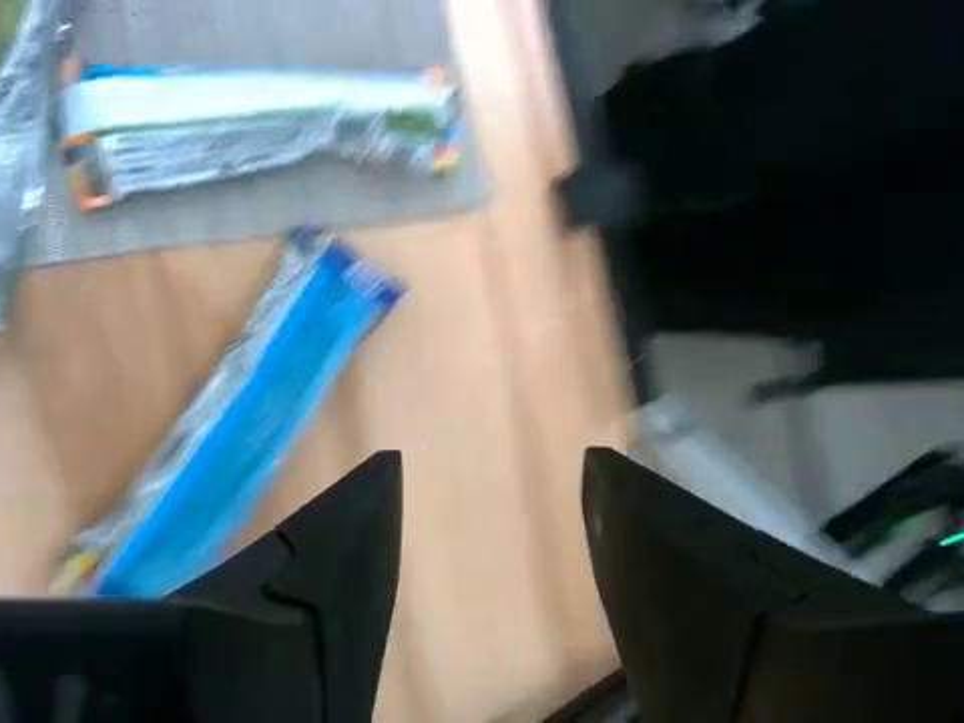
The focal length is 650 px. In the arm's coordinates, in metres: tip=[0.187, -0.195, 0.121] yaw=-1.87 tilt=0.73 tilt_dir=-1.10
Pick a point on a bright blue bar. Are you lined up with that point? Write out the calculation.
Bright blue bar: at (235, 434)
Going straight down, the gripper lands at: (278, 469)
Gap right in the picture ≈ -0.015 m
Gap up in the picture ≈ 0.011 m
Picture right, in the arm's axes = (cos(yaw), sin(yaw)) = (cos(-1.87), sin(-1.87)) = (-0.295, -0.956)
Picture up, in the arm's axes = (-sin(yaw), cos(yaw)) = (0.956, -0.295)
Move = gap right × picture right + gap up × picture up = -0.015 × (-0.295, -0.956) + 0.011 × (0.956, -0.295) = (0.015, 0.011) m
New position = tip + move = (0.187, -0.195) + (0.015, 0.011) = (0.202, -0.184) m
Length of the move = √(0.015² + 0.011²) = 0.019 m
Lined up (within 0.02 m)? 0.019 < 0.02, so yes
